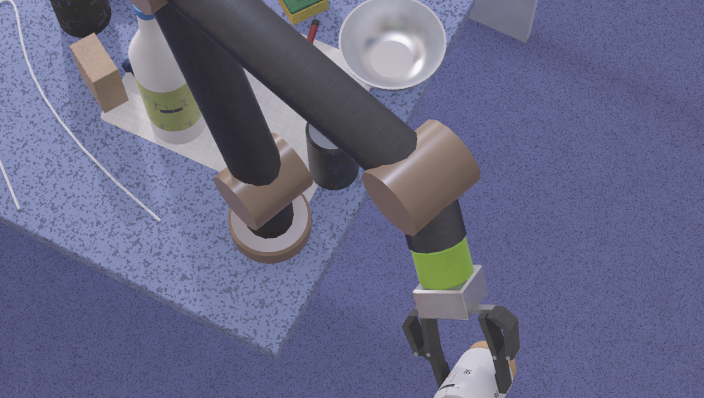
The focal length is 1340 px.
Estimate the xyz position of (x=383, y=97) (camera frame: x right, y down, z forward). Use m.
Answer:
(0.043, -0.137, 1.814)

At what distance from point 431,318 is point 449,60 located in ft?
3.933

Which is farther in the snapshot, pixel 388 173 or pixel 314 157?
pixel 314 157

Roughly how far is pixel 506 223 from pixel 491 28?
39.9 centimetres

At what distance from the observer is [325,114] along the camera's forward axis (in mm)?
1313

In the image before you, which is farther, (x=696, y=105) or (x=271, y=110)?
(x=696, y=105)

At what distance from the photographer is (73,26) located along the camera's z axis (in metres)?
1.820

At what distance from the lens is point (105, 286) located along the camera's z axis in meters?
2.355

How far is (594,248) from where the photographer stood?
93.55 inches

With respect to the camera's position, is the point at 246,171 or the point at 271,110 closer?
the point at 246,171

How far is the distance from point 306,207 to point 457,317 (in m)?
0.391

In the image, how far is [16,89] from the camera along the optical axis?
1.823 m

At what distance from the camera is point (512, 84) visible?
2.504 m

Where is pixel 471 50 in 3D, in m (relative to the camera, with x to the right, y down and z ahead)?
(0.226, -0.279, 2.533)

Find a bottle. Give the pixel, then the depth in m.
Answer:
[163, 84], 1.632 m

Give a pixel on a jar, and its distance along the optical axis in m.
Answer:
(474, 376), 1.416 m

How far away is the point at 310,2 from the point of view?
1832 millimetres

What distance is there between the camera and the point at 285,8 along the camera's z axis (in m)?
1.849

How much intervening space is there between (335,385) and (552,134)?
615mm
